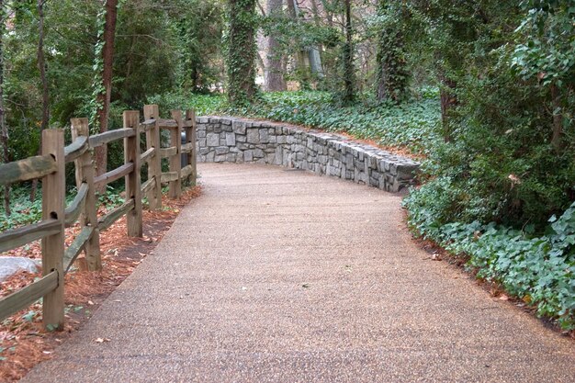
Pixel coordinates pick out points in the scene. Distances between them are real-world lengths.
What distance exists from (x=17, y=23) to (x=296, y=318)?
11.2 m

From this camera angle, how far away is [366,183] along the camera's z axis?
1458cm

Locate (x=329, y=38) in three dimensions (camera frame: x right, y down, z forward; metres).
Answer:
(1.15, -4.22, 19.89)

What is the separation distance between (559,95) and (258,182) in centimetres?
1000

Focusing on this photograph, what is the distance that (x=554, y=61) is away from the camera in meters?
5.47

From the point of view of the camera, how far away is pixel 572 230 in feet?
19.6

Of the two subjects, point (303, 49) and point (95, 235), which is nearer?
point (95, 235)

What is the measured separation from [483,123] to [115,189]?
1066 cm

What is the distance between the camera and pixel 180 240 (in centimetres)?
855

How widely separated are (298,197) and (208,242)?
178 inches

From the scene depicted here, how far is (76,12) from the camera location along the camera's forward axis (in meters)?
15.1

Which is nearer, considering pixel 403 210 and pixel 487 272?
pixel 487 272

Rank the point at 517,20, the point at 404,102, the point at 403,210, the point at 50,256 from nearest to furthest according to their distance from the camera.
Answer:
the point at 50,256, the point at 517,20, the point at 403,210, the point at 404,102

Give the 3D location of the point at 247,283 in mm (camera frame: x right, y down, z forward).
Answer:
(-354, 815, 6414)

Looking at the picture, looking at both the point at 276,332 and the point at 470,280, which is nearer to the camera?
the point at 276,332

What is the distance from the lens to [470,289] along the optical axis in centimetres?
600

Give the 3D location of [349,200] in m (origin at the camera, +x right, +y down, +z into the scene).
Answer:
(1.04, 0.15, 12.10)

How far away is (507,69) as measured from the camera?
679 cm

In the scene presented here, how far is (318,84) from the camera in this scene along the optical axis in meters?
22.6

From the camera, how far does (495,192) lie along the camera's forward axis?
23.3 feet

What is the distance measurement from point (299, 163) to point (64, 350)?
15294 millimetres

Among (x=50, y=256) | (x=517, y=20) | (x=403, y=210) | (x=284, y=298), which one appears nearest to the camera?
(x=50, y=256)

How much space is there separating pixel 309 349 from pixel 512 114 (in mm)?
3693
